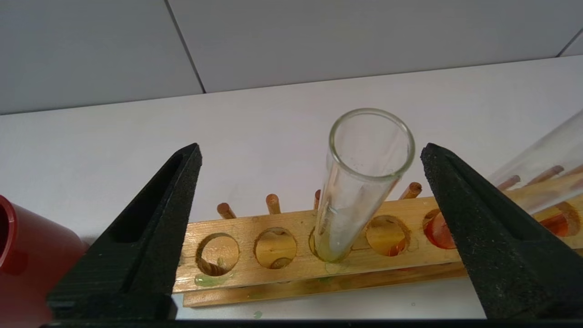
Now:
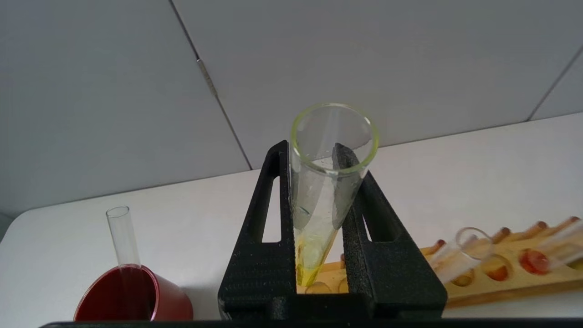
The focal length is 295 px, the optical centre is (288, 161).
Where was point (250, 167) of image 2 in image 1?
[203, 91]
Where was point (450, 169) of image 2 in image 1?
[460, 106]
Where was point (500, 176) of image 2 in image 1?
[522, 117]
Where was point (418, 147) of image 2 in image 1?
[421, 78]
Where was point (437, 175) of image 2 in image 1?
[443, 112]
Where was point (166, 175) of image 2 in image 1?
[84, 90]
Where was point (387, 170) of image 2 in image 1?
[381, 102]
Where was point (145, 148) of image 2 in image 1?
[42, 36]
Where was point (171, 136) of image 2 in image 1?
[80, 18]
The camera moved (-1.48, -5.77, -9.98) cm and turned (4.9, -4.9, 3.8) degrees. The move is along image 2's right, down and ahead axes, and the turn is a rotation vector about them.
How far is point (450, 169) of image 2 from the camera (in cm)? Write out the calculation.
In image 1: (460, 106)
Lens distortion: small
With the camera's turn undone = (460, 106) rotated by (-4.9, 4.9, -3.8) degrees = (489, 117)
Parallax in y = 117 − 169 = -52 px
Pixels from centre = 117 − 161 = -44 px
Depth = (focal length × move down − pixels from centre × move ahead) ÷ parallax = (295 × (-5.77) − (-44) × (-9.98)) ÷ (-52) = (-1702.15 − 439.12) ÷ (-52) = -2141.27 ÷ (-52) = 41.2 cm
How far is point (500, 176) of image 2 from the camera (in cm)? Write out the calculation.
In image 1: (522, 117)
Lens distortion: small
With the camera's turn undone = (522, 117) rotated by (-4.9, 4.9, -3.8) degrees = (560, 123)
Parallax in x = 560 − 500 = 60 px
Pixels from centre = 560 − 288 = 272 px
Depth = (focal length × move right − pixels from centre × move ahead) ÷ parallax = (295 × (-1.48) − 272 × (-9.98)) ÷ 60 = (-436.6 − (-2714.56)) ÷ 60 = 2277.96 ÷ 60 = 38.0 cm
